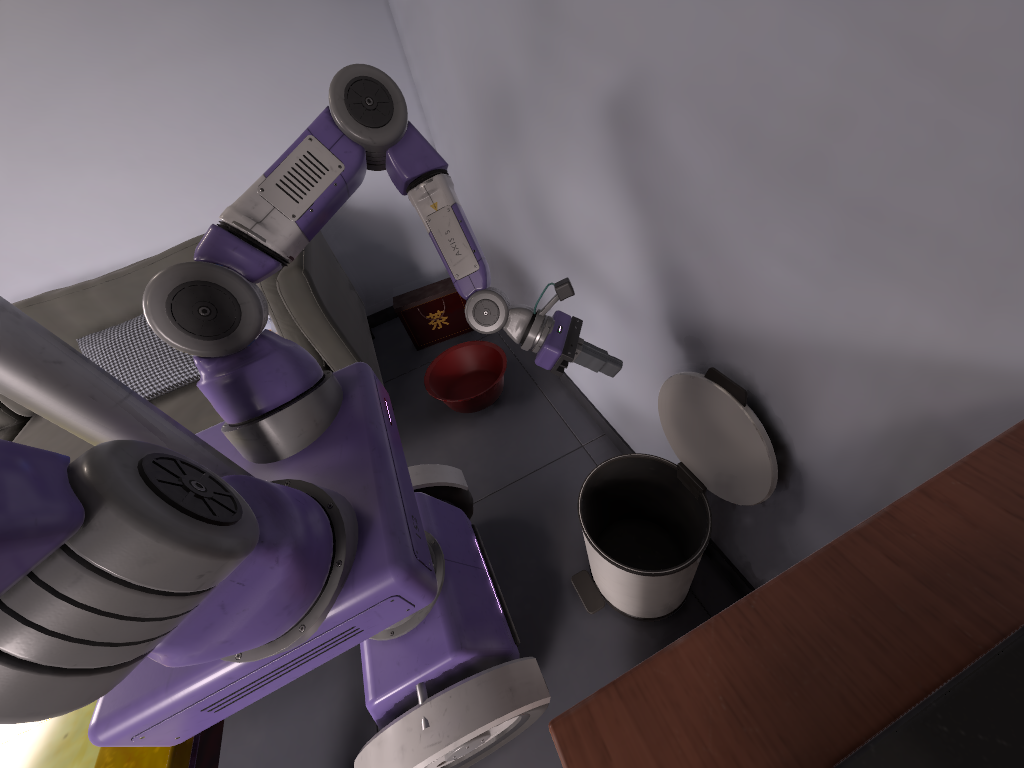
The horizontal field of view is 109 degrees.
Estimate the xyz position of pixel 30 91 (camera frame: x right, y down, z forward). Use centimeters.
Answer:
(-155.6, -94.5, 118.3)

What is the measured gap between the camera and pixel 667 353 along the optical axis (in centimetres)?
71.7

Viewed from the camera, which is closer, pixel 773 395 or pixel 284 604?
pixel 284 604

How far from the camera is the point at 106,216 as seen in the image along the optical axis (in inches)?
55.90

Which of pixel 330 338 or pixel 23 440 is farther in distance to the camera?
pixel 23 440

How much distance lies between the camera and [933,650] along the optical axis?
0.605ft

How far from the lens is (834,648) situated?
19.3cm

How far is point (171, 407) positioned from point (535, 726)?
57.48 inches

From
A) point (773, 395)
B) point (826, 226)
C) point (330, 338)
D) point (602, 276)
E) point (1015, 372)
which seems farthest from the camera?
point (330, 338)

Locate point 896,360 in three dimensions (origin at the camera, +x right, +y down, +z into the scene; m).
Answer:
(0.378, -0.023, 0.360)

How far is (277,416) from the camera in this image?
461 millimetres

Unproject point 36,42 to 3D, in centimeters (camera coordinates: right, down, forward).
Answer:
(-147.3, -105.8, 113.4)

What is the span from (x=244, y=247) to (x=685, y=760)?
59.1 cm

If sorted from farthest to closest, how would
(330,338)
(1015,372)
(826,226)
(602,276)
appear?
(330,338)
(602,276)
(826,226)
(1015,372)

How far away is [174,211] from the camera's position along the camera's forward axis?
1.489m

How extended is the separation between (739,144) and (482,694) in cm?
83.6

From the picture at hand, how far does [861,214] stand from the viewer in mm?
333

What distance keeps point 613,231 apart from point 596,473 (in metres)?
0.499

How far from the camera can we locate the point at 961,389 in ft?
1.061

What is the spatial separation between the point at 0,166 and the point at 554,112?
1917 mm

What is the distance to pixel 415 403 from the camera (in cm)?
158.7

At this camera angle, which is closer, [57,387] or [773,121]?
[57,387]

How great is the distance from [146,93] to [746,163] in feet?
6.328
